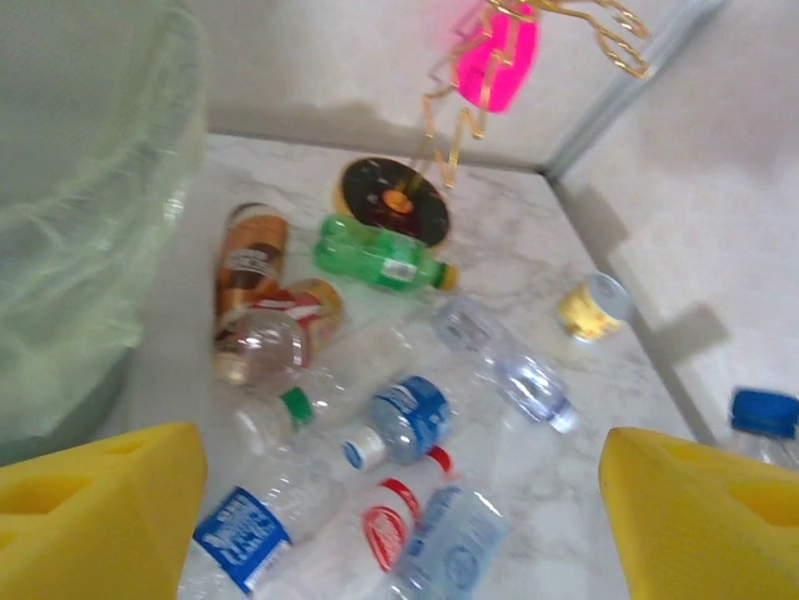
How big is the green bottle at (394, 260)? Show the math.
Physical size ≈ 15.7 cm
Edge pixels: (320, 238), (455, 278)
Size in the image = √((455 − 320)² + (278 − 238)²) = 141 px
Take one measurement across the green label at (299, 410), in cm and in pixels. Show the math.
Physical size ≈ 3.0 cm
Edge pixels: (290, 390), (306, 424)
Size in the image = √((306 − 290)² + (424 − 390)²) = 38 px
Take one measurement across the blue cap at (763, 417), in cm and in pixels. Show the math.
Physical size ≈ 2.2 cm
Edge pixels: (761, 433), (769, 391)
Size in the image = √((769 − 761)² + (433 − 391)²) = 43 px
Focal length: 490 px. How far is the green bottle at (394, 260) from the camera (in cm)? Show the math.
Depth = focal length × physical size / size in the image = 490 × 15.7 / 141 = 54.6 cm
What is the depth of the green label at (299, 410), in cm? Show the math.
Depth = focal length × physical size / size in the image = 490 × 3.0 / 38 = 38.7 cm
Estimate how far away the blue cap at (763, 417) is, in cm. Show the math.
Depth = focal length × physical size / size in the image = 490 × 2.2 / 43 = 25.1 cm
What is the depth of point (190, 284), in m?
0.394
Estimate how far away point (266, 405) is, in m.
0.372
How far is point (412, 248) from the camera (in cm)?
51.5
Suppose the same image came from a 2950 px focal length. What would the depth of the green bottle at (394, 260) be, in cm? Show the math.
Depth = focal length × physical size / size in the image = 2950 × 15.7 / 141 = 328.5 cm
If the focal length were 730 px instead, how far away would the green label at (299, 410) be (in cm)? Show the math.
Depth = focal length × physical size / size in the image = 730 × 3.0 / 38 = 57.6 cm
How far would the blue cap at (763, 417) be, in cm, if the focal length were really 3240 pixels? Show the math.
Depth = focal length × physical size / size in the image = 3240 × 2.2 / 43 = 165.8 cm
